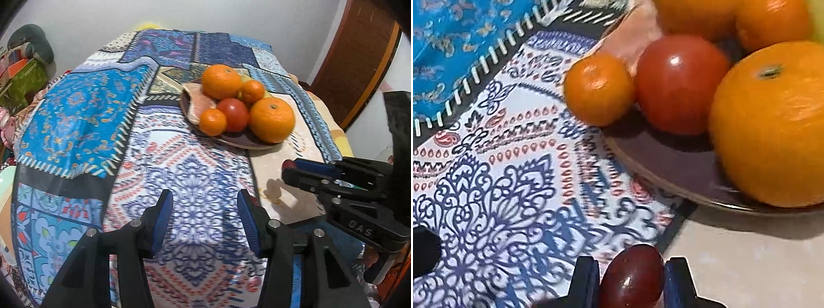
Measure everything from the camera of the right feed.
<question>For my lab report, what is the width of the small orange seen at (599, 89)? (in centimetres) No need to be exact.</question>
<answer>About 3 cm across.</answer>
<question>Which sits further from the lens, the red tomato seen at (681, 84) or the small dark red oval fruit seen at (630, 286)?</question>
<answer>Farther: the red tomato</answer>
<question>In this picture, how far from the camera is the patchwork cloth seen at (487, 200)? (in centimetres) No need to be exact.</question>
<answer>Looks like 20 cm.</answer>
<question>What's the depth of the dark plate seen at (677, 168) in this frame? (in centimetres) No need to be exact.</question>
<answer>It's 17 cm away.</answer>
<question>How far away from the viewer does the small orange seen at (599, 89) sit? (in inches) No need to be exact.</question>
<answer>That's 7 in.</answer>
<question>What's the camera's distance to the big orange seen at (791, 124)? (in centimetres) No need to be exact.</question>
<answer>Approximately 12 cm.</answer>
